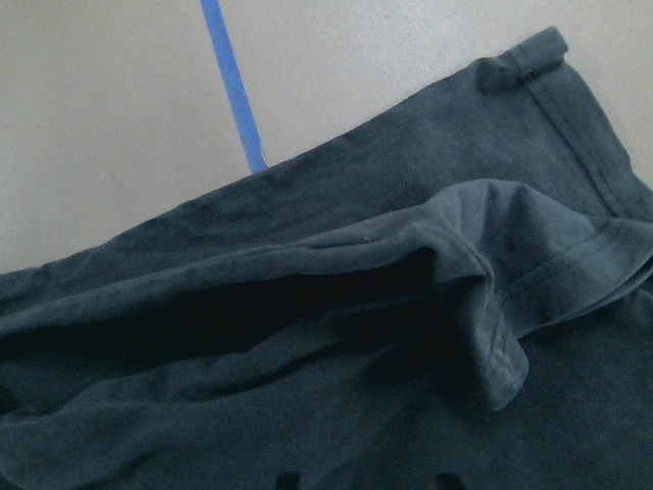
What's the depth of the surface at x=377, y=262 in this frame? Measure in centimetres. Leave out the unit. 18.5
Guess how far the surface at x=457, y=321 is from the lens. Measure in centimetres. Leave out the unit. 18.3
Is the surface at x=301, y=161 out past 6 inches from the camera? Yes
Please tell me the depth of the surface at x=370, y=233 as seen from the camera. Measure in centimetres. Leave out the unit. 19.1
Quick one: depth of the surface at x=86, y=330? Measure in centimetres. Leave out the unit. 22.1
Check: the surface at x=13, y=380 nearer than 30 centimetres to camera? Yes
